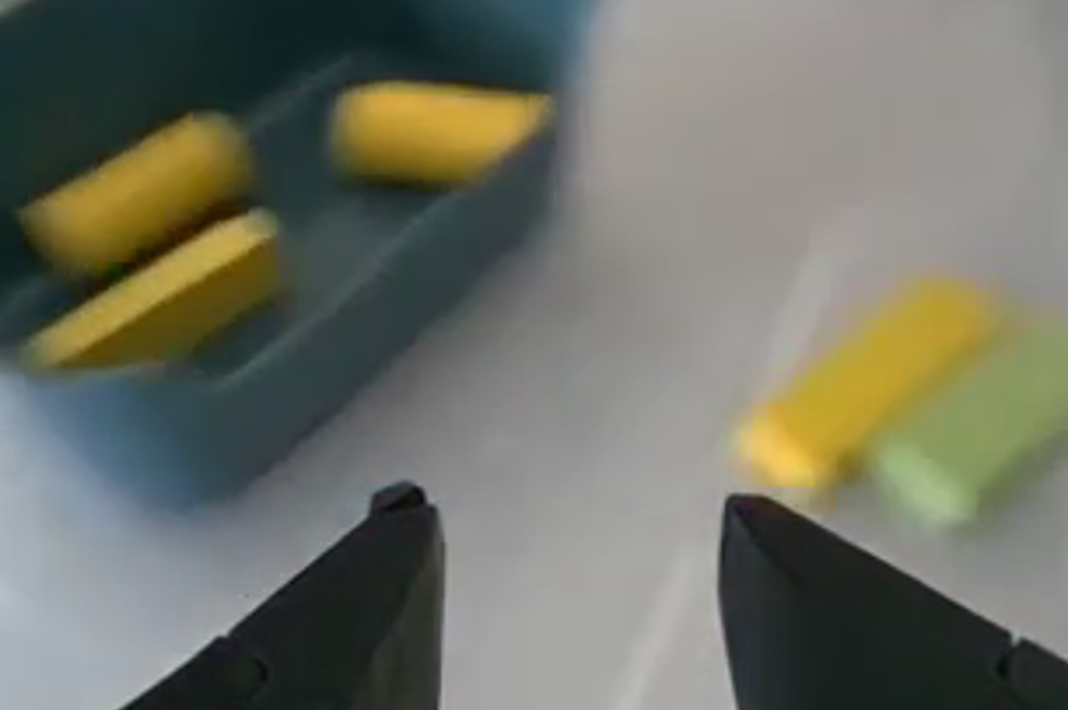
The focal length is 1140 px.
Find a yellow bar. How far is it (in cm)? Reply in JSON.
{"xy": [810, 431], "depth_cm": 29.6}
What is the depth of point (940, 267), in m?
0.34
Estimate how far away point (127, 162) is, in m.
0.36
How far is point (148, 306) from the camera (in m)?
0.32
